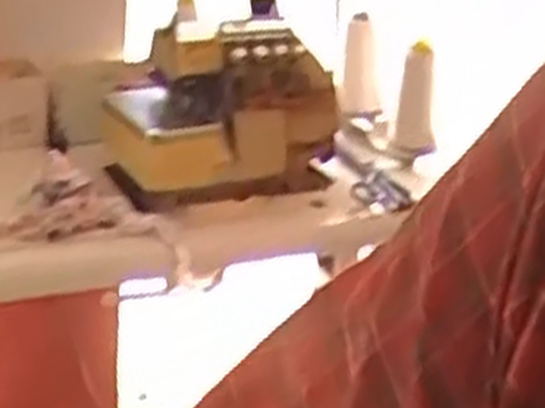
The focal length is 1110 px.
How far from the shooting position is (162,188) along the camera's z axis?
1558 millimetres

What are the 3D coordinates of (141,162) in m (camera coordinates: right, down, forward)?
(-0.183, -0.059, 1.560)

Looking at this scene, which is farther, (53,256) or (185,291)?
(185,291)

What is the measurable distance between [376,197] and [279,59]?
0.821 ft

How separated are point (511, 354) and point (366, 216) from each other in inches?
55.70

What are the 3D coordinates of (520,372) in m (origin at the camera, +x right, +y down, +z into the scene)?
(0.050, 0.034, 0.228)

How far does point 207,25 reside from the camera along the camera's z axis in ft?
6.438

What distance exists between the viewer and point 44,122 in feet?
6.356

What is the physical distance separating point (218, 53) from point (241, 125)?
11.1 cm

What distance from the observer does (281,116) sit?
5.350 feet

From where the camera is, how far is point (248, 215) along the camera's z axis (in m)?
1.581

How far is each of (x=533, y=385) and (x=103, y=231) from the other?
1.270 meters

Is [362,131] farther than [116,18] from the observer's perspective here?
No

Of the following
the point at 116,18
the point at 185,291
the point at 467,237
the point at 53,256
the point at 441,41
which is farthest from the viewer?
the point at 116,18

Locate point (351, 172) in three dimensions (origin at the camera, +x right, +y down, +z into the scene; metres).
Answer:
(0.120, -0.048, 1.709)

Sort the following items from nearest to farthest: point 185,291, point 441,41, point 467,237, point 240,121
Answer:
point 467,237, point 240,121, point 441,41, point 185,291

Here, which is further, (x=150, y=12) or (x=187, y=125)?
(x=150, y=12)

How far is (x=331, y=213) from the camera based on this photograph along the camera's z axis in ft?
5.342

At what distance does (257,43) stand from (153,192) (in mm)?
284

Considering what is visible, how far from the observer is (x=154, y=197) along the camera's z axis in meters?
1.533

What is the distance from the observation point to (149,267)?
1.502 meters

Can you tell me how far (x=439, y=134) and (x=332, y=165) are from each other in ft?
0.875

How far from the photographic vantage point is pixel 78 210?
4.892 ft
